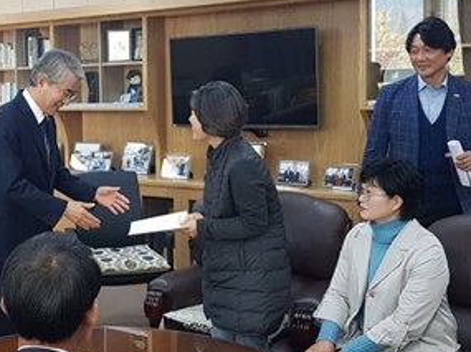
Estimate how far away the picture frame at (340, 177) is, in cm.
573.8
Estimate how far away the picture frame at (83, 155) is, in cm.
732.0
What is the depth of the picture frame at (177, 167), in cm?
668.0
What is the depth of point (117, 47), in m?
6.863
